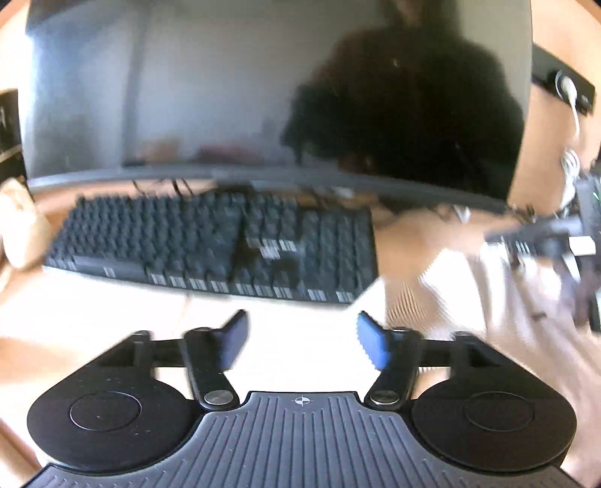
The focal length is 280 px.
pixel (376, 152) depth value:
28 centimetres
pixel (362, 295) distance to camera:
27 centimetres
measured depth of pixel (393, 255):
36 centimetres
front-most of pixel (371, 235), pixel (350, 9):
Pixel (350, 9)
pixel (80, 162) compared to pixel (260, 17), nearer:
Pixel (260, 17)
